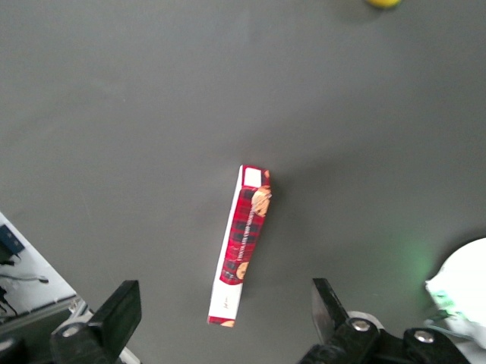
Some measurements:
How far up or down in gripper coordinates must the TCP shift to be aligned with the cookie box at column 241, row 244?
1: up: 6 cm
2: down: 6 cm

2: down: 6 cm

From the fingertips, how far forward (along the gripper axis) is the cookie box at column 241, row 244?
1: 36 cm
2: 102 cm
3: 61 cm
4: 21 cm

4: 21 cm

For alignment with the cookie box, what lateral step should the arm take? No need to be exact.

Right: 1 cm.

